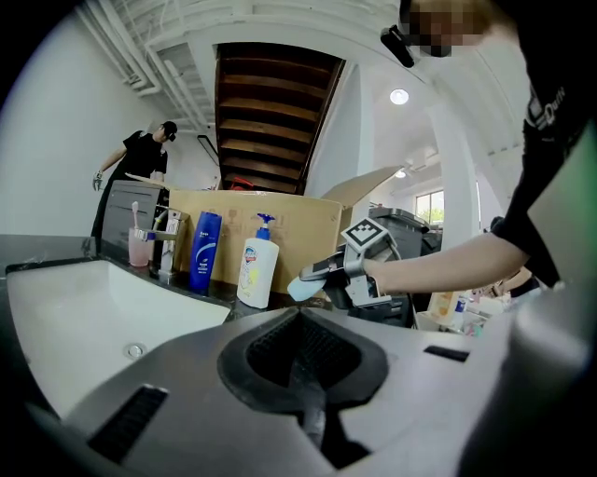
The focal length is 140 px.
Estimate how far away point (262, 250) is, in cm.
28.5
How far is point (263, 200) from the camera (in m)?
0.347
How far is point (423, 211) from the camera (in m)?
3.154
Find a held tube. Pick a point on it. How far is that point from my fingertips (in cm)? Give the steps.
Where the fingertips would meet: pixel (308, 302), depth ~ 11.0 cm
Held tube: pixel (304, 287), depth ~ 28.6 cm
Ahead = object depth - fingertip depth = 28.6 - 11.0 = 17.6 cm
Right of the fingertips ~ 0.5 cm
Down from the fingertips ~ 5.1 cm
Total distance = sqrt(ahead**2 + right**2 + down**2) = sqrt(17.6**2 + 0.5**2 + 5.1**2) = 18.3 cm
